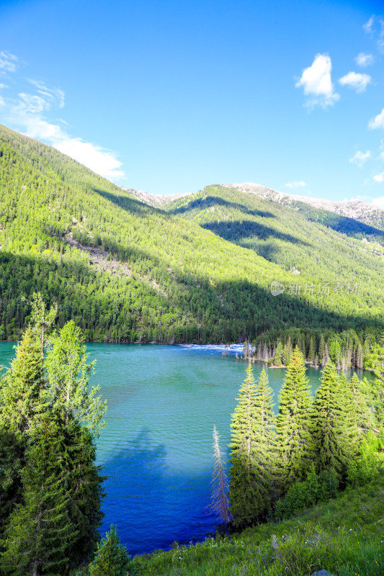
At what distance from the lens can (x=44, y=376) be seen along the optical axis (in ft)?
68.9

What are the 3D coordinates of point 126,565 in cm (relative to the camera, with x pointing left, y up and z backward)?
(223, -946, -1034)

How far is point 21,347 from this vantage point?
19453 mm

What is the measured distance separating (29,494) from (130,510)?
1771 cm

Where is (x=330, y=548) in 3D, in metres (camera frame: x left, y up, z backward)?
(-3.92, -7.38, -8.60)

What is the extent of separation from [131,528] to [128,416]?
27.2 meters

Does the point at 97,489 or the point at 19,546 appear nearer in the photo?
the point at 19,546

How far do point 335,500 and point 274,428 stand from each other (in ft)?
23.2

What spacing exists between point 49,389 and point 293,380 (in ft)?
74.5

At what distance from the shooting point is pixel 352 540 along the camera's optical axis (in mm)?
9273

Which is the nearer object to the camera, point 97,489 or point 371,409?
point 97,489

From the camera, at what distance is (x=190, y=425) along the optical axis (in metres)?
49.2

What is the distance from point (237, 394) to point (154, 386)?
804 inches

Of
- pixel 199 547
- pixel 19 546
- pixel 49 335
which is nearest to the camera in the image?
pixel 19 546

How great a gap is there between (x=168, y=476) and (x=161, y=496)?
3544 millimetres

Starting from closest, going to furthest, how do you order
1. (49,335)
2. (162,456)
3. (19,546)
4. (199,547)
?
1. (19,546)
2. (199,547)
3. (49,335)
4. (162,456)

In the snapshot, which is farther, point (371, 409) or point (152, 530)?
point (371, 409)

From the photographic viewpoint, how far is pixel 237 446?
2677cm

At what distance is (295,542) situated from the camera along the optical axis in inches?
391

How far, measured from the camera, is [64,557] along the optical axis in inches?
627

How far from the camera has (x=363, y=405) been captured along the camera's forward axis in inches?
1425

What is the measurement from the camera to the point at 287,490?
28.1 metres

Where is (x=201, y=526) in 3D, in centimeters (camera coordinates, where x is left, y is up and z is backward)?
(-82, -2103, -2673)
